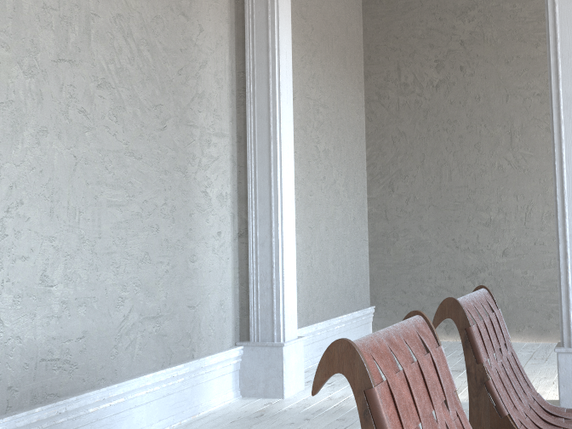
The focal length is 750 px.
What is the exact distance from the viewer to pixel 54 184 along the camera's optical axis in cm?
313

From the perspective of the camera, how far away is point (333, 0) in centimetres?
604

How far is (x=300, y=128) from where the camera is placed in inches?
211

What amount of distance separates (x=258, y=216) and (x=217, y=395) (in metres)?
1.01

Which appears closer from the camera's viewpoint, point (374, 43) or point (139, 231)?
point (139, 231)

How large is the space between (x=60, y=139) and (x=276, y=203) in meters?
1.50

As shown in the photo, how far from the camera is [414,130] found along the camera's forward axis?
6458mm

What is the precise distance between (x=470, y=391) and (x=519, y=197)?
4.30 m

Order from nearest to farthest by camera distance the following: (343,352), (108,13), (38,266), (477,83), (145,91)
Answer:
(343,352) → (38,266) → (108,13) → (145,91) → (477,83)

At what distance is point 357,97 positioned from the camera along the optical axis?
21.3 feet

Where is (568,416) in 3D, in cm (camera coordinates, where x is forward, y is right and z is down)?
(231, 88, 63)

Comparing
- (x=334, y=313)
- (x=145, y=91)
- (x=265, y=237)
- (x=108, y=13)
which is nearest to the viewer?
(x=108, y=13)

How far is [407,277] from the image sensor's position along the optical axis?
6463 millimetres

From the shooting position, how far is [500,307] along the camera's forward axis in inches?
241

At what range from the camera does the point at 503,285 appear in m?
6.11

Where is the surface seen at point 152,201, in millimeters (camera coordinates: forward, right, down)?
(3727, -636, -66)

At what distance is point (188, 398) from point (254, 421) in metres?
0.38

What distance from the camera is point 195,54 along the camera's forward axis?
4.11m

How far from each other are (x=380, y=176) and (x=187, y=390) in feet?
10.5

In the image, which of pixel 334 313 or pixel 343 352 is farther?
pixel 334 313

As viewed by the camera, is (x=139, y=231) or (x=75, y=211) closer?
(x=75, y=211)

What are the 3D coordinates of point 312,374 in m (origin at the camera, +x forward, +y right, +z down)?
(5.04, 0.18, 1.05)

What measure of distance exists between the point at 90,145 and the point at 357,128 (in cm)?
348
